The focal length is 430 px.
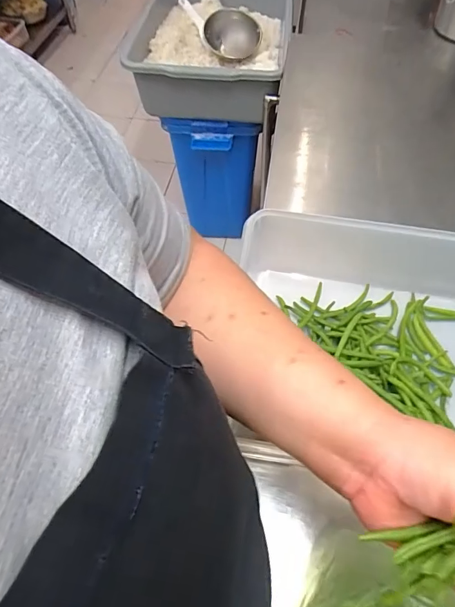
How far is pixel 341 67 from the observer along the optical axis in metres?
0.932

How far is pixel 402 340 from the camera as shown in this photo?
0.501 metres

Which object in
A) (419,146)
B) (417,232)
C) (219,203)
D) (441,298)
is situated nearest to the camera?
(417,232)

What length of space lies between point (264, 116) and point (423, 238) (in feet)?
2.413

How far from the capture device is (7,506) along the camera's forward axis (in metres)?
0.155

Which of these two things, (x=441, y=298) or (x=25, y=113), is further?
(x=441, y=298)

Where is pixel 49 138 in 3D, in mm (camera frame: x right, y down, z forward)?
(-81, -77, 193)

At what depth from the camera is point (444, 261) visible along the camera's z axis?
1.597 ft

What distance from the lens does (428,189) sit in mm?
784

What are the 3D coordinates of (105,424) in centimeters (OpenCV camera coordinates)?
(-4.8, 4.7, 17.9)

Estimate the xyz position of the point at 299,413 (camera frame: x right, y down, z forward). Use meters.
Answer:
(0.047, 0.069, 0.282)

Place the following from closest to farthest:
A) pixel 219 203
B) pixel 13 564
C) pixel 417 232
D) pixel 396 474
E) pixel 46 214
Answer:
1. pixel 13 564
2. pixel 46 214
3. pixel 396 474
4. pixel 417 232
5. pixel 219 203

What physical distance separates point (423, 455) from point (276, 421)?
9.0cm

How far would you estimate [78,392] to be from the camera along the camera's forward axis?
0.576 ft

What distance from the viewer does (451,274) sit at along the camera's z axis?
50.0 centimetres

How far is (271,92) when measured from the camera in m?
0.983

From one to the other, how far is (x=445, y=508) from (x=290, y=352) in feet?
0.405

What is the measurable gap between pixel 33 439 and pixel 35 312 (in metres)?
0.046

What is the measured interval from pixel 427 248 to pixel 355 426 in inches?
11.48

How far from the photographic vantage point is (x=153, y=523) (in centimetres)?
18.5

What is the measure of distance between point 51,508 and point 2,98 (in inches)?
6.59

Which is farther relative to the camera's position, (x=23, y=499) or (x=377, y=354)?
(x=377, y=354)

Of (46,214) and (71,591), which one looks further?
(46,214)
